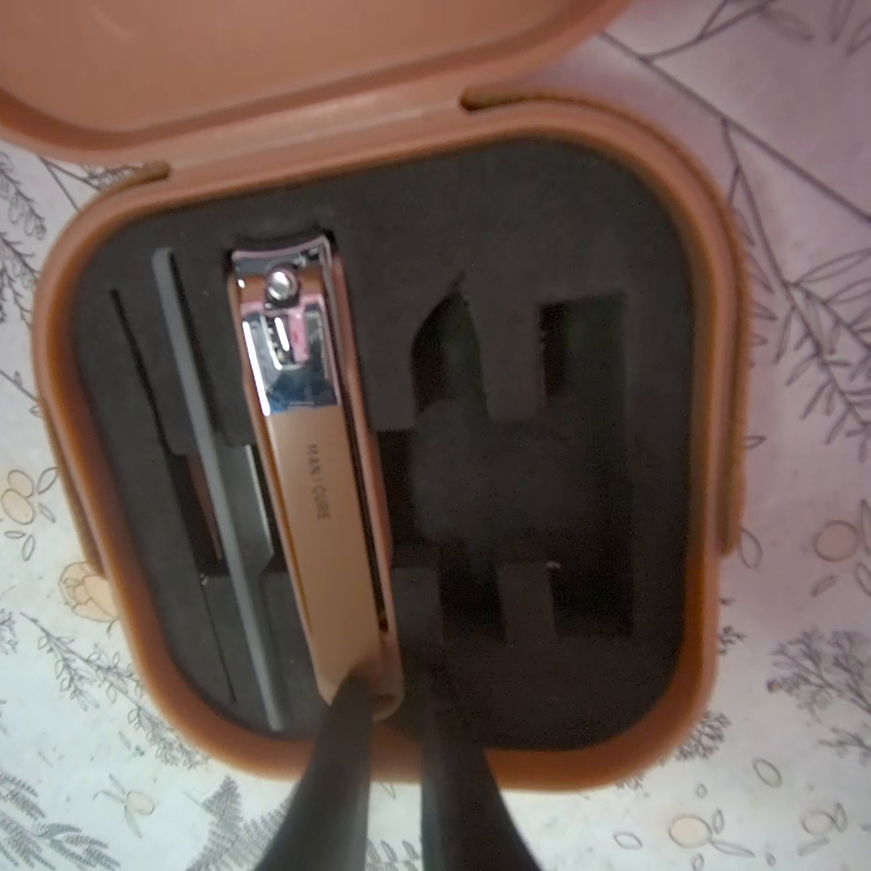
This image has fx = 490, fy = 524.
Operator: Camera view: the shiny nail clipper at (287,288) left or right of the gripper?
Robot: left
Operator: How far are the fingers' ends from the brown case at (277,95), in cm? Roughly is fine.
Robot: roughly 10 centimeters
Operator: Need the vertical delta between the gripper's pointing axis and the shiny nail clipper at (287,288) in tool coordinates. Measure in cm. Roughly is fine.
Robot: up 7 centimeters
